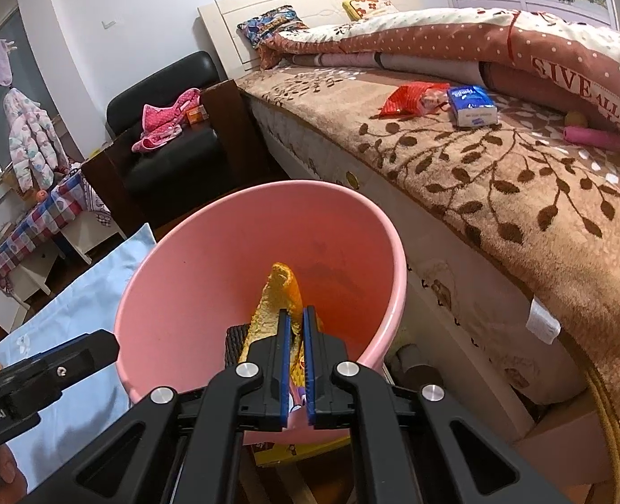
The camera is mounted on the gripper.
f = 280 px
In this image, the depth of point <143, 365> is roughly 17 centimetres.
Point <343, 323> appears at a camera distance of 33 centimetres.
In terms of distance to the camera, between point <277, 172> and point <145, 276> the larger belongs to point <277, 172>.
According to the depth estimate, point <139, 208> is 125 centimetres from the camera.
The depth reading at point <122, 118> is 132 centimetres.
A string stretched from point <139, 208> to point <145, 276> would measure 131 centimetres.
